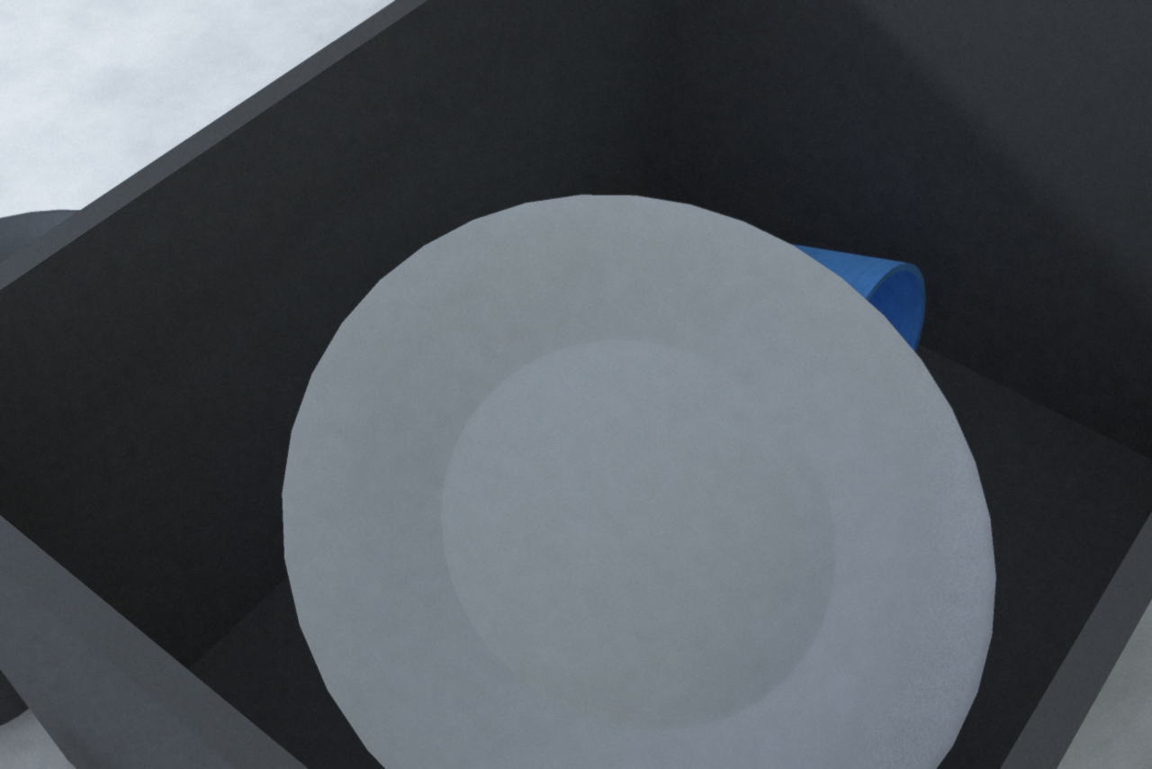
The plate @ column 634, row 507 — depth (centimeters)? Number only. 45.1
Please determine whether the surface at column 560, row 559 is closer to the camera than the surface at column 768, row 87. Yep
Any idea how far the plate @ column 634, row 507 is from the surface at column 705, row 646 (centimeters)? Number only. 5.4
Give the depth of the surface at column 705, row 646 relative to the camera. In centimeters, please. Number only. 43.5
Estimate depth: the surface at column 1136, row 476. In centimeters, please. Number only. 57.7
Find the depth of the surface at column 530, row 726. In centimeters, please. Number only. 40.8
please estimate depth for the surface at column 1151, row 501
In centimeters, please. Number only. 56.8
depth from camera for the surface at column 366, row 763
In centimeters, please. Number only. 49.5
